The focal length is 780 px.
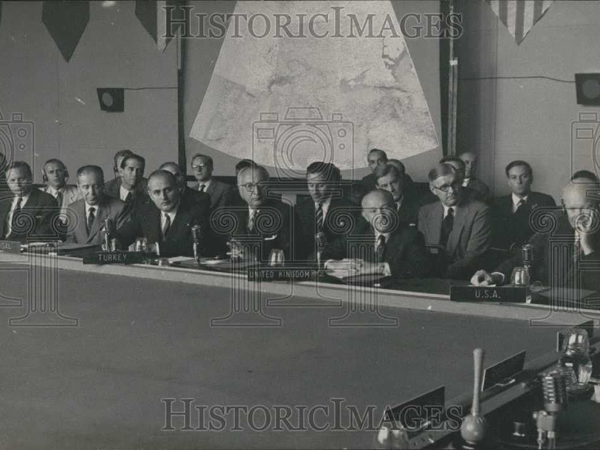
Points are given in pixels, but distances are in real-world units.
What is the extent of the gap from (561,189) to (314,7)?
9.58 ft

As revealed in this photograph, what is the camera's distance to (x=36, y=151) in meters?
9.21

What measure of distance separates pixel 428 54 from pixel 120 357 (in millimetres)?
4996

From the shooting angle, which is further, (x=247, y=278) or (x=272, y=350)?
(x=247, y=278)

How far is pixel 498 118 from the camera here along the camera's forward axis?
21.3 feet

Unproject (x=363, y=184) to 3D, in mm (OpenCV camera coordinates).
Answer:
(552, -357, 6849)

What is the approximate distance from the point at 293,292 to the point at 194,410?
148cm

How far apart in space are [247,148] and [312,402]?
6.04 metres

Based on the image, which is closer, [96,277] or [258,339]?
[258,339]

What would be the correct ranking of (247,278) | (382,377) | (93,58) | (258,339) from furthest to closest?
(93,58) → (247,278) → (258,339) → (382,377)

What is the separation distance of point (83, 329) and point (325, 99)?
16.5 ft

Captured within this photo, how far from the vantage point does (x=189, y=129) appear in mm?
8092

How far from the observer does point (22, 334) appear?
2.81 meters

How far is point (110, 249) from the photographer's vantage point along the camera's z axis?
435 centimetres

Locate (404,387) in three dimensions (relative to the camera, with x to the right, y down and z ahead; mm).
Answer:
(276, 429, 2057)

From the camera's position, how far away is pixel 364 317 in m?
2.94

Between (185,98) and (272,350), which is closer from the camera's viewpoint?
(272,350)

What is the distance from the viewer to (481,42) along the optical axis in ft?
21.4

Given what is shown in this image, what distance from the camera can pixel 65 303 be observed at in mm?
3212

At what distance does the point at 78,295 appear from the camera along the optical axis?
3.39 m

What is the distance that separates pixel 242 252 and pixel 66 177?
16.1 ft

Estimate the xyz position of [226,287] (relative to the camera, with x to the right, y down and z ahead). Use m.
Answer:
(-0.33, 0.28, 3.55)

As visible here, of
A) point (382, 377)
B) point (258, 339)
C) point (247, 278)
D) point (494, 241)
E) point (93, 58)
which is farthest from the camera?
point (93, 58)
